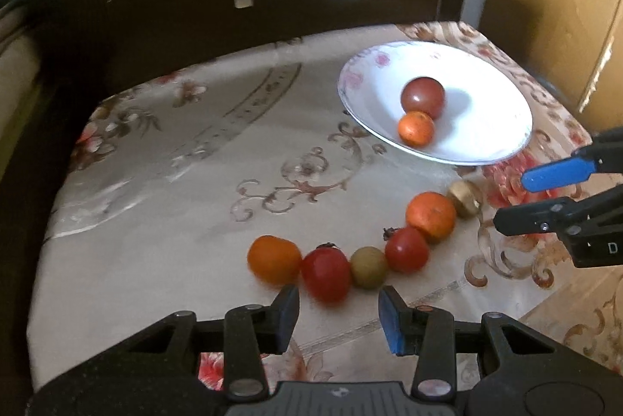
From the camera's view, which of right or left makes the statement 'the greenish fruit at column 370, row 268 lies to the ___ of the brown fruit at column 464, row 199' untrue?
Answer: right
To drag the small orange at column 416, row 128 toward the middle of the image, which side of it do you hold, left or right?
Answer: left
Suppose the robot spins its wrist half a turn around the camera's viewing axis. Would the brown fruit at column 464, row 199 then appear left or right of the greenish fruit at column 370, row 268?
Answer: left
